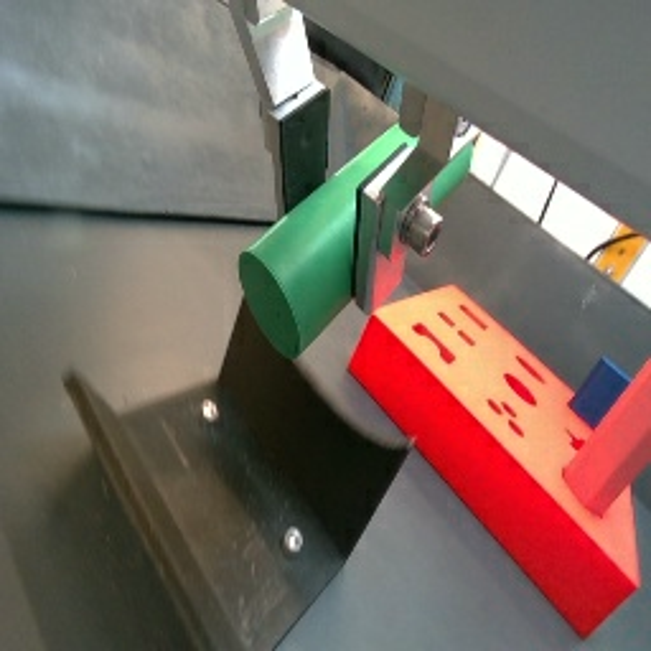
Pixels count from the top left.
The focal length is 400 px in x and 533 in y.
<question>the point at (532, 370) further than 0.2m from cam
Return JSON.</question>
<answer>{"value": true}</answer>
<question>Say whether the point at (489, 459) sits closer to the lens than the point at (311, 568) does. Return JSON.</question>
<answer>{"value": false}</answer>
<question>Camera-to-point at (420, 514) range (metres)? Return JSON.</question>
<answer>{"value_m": 0.281}</answer>
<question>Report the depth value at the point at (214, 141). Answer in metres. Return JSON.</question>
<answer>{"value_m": 0.438}</answer>
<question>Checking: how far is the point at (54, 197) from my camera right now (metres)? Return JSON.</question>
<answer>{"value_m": 0.304}</answer>
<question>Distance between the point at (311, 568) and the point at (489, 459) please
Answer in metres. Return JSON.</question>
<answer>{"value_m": 0.163}</answer>
